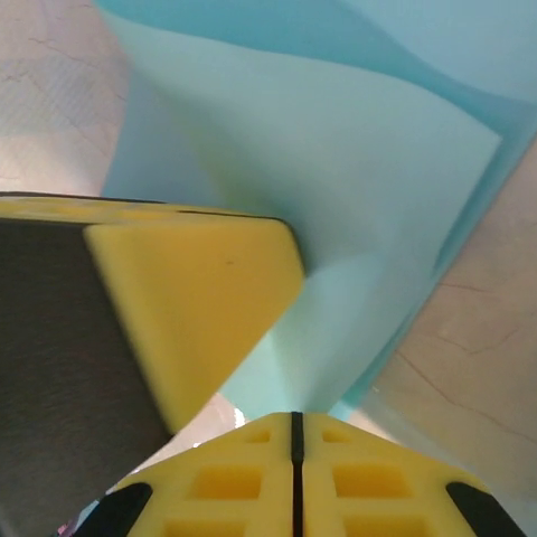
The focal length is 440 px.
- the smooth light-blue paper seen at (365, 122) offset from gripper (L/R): Right by 11 millimeters
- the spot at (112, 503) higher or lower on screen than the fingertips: Lower
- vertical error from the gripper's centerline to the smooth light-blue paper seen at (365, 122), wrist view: Up by 62 millimeters
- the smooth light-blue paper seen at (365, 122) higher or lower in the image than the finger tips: Higher
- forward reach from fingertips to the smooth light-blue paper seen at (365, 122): 8 millimeters
